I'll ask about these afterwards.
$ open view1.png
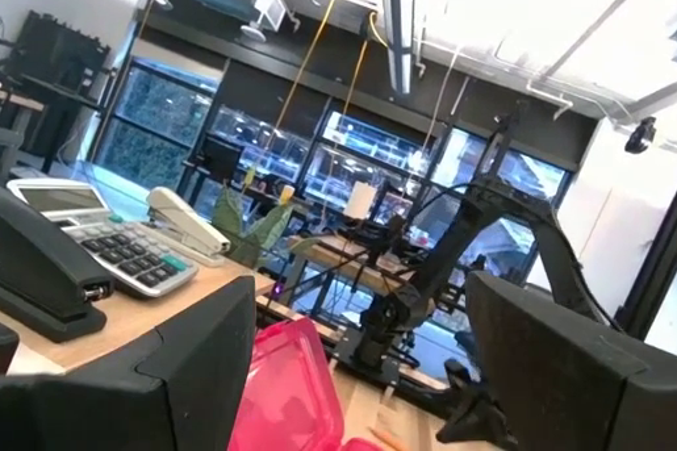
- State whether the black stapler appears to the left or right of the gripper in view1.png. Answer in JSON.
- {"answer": "left"}
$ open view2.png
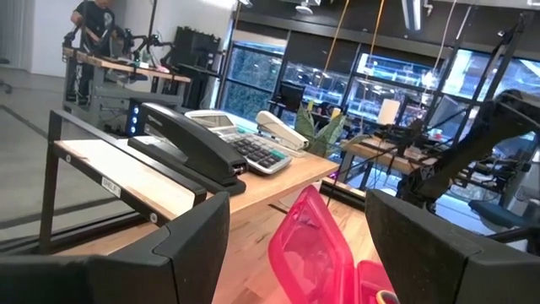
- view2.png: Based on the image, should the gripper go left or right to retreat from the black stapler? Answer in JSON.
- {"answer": "right"}
